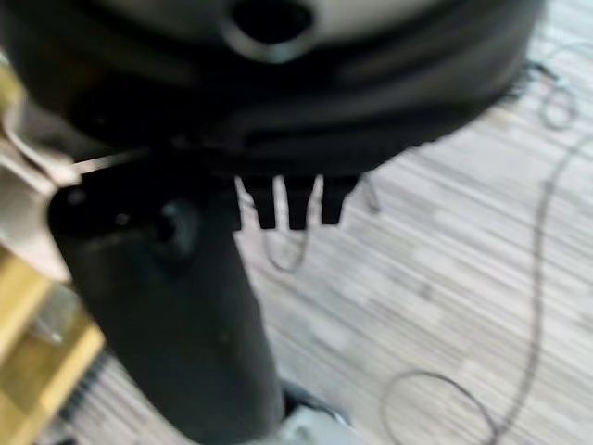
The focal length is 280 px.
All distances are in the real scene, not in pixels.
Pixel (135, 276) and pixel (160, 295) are 0.7 cm apart.
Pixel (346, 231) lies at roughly 60.7 cm from the camera.
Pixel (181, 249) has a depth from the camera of 6.4 cm.
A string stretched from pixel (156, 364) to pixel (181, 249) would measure 3.6 cm.
